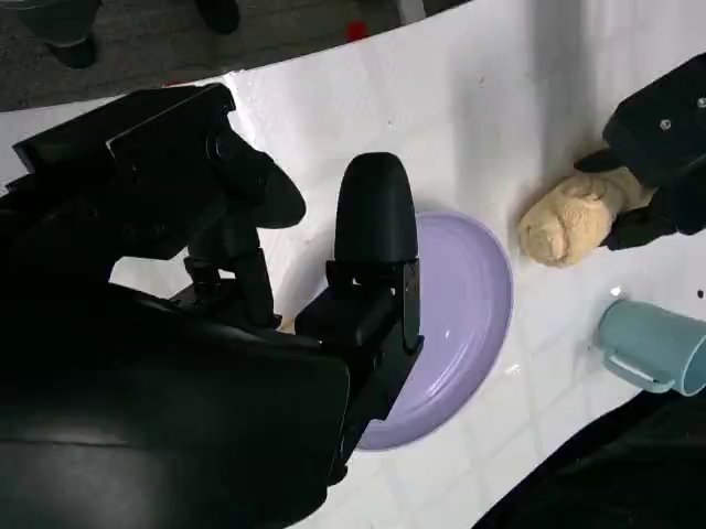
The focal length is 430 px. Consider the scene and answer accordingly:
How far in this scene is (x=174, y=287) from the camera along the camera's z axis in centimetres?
27.4

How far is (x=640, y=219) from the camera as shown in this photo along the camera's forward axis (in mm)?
344

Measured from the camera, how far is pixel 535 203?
0.402 metres

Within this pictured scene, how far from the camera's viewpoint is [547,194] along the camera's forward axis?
38.7cm

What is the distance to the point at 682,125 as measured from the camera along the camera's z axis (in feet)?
0.866

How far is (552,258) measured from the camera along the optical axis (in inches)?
14.75

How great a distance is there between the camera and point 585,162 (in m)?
0.387

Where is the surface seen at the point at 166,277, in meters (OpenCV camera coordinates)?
(-0.117, 0.005, 0.271)

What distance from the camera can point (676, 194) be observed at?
30.0 cm

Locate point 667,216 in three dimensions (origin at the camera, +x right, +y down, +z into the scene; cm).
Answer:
(23.0, -3.8, 31.3)

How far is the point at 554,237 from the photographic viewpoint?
36.5 centimetres

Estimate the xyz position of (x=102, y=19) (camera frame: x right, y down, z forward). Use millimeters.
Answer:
(-477, -476, 812)

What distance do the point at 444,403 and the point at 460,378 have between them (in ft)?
0.094
